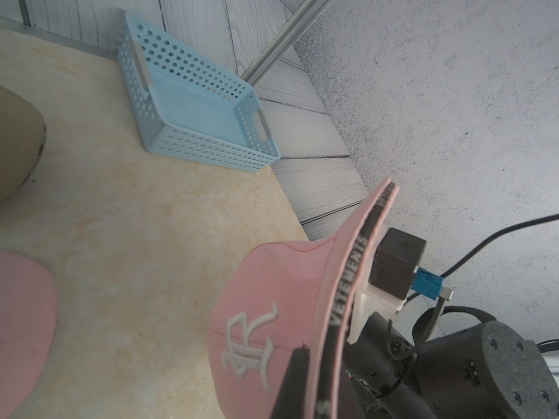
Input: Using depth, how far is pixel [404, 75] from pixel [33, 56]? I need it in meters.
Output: Around 0.654 meters.
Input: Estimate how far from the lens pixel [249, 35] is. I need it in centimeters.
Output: Roughly 57.9 centimeters.
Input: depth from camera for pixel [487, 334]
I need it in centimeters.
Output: 12.8 centimeters or so.
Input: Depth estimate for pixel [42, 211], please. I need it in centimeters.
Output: Close to 30.0 centimeters.
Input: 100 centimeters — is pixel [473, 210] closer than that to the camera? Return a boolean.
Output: true
